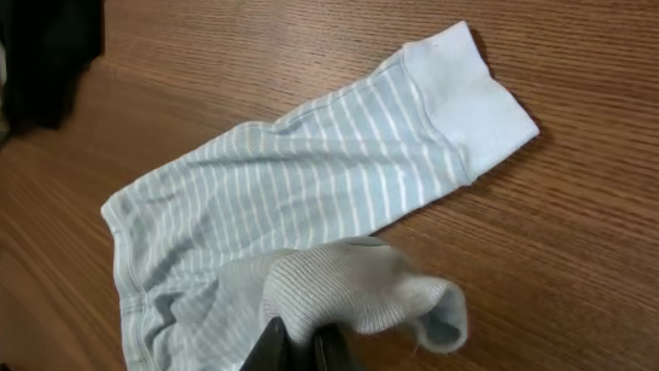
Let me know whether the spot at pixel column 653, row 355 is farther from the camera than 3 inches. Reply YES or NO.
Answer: YES
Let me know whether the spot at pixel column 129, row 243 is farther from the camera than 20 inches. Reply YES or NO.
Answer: NO
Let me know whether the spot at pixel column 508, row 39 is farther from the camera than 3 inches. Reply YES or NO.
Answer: YES
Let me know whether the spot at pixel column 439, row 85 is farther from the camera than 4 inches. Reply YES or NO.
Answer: YES
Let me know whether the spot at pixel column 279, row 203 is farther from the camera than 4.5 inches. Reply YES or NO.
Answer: YES
